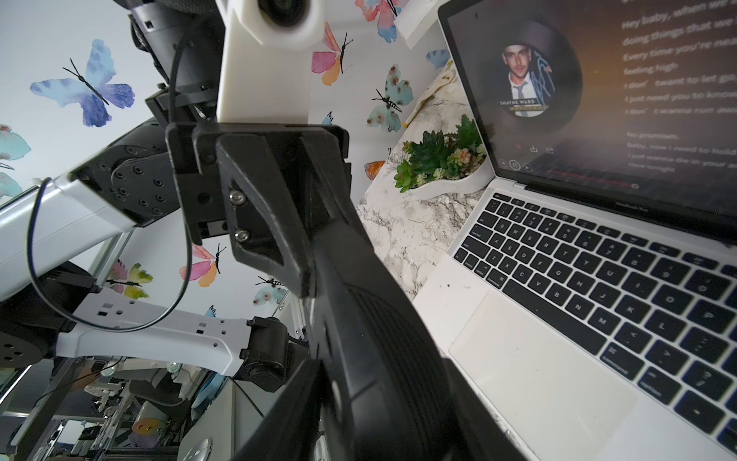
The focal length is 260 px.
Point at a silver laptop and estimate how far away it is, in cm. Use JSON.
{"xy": [559, 378], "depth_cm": 22.0}
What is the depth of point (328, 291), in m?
0.075
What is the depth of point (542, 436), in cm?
21.2
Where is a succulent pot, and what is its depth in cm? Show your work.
Position in the image: (442, 164)
Opposite edges: (425, 131), (451, 192)
Apparent span = √((451 − 425)² + (192 − 131)²) = 66 px
Real span ≈ 9.5 cm
Distance = focal length × real span / apparent span = 260 × 9.5 / 66 = 37.4 cm
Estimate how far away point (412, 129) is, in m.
0.596
